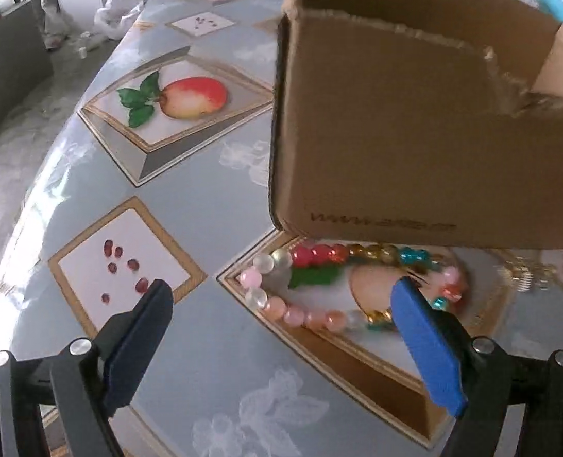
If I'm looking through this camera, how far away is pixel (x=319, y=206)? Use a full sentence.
Pixel (x=319, y=206) lies at roughly 4.9 inches from the camera.
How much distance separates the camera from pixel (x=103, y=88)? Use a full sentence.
The distance between the camera and pixel (x=103, y=88) comes out to 8.8 inches.
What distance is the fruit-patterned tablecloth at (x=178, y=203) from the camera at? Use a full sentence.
In this image, the depth of the fruit-patterned tablecloth at (x=178, y=203) is roughly 6.7 inches.
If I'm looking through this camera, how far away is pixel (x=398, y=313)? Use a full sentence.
Looking through the camera, pixel (x=398, y=313) is about 4.1 inches away.
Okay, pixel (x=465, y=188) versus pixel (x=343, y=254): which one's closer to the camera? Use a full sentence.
In the comparison between pixel (x=465, y=188) and pixel (x=343, y=254), the closer to the camera is pixel (x=465, y=188).
